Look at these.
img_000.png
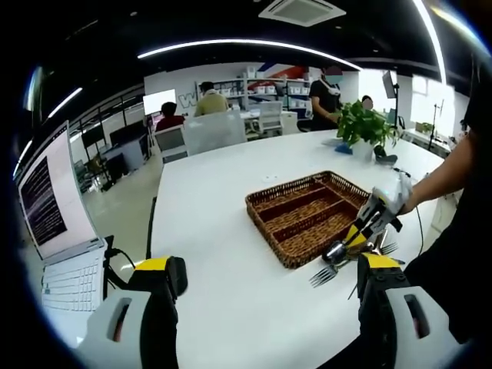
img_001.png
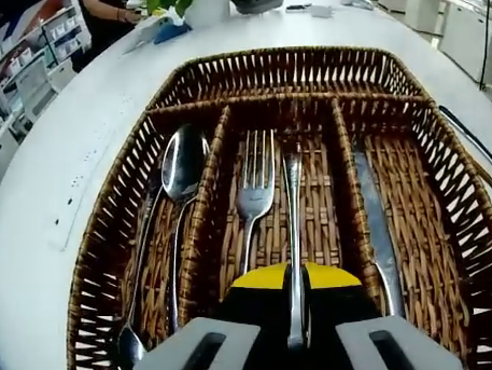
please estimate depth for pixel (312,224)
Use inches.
Roughly 5.7 inches.

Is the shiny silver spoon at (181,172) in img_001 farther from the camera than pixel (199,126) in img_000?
No.

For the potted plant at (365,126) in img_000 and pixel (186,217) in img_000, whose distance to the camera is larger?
The potted plant at (365,126) in img_000.

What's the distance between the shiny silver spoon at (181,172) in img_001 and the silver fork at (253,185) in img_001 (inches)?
Roughly 2.2 inches.

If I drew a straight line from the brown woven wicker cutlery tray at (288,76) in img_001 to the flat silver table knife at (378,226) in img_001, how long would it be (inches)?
Roughly 7.4 inches.

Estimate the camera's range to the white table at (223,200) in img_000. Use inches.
Roughly 20.9 inches.

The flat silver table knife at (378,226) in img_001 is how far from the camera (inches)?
Roughly 5.0 inches.

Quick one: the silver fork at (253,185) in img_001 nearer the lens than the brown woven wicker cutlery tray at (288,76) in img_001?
Yes.

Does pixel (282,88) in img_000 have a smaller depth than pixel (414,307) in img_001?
No.

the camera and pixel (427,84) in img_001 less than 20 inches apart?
Yes.

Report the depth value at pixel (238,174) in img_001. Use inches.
Roughly 7.0 inches.

